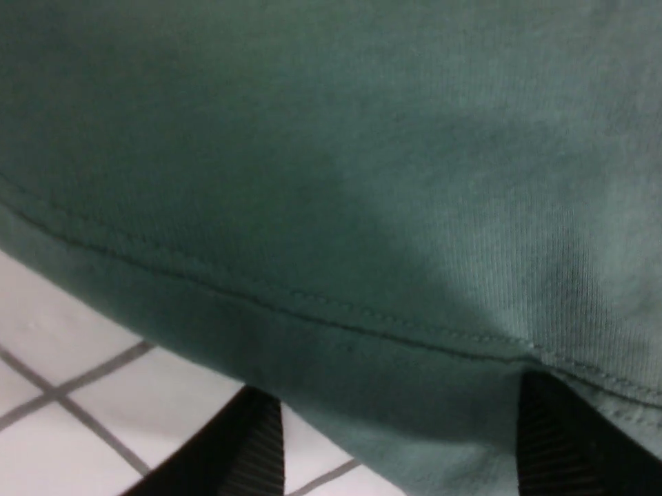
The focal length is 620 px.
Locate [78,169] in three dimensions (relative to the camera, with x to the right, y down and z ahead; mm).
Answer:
(-36, -11, 94)

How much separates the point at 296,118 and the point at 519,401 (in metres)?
0.065

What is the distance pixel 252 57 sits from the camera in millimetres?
88

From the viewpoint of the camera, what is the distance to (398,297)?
0.360 ft

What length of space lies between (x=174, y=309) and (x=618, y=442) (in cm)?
7.1

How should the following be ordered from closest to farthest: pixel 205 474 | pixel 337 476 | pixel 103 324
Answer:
1. pixel 205 474
2. pixel 103 324
3. pixel 337 476

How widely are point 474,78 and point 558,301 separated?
0.044 m

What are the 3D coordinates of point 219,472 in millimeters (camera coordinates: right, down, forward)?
(-15, 29, 83)

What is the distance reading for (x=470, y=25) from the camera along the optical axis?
0.088 metres

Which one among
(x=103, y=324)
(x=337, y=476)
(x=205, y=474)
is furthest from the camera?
(x=337, y=476)

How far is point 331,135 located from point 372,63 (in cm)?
1.2

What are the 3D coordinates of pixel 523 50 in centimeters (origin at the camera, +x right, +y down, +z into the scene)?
(2.8, -2.9, 9.0)

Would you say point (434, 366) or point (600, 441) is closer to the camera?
point (600, 441)

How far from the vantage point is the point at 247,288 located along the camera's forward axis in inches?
4.15

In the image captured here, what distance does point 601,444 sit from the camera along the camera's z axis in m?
0.084

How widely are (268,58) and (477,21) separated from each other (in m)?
0.030

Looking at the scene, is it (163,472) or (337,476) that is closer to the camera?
(163,472)

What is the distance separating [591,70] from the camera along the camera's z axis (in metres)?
0.093

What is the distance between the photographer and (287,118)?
9.3 cm

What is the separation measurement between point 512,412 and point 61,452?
8.6 cm

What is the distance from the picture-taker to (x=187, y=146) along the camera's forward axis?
0.094 m

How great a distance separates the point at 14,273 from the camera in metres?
0.102
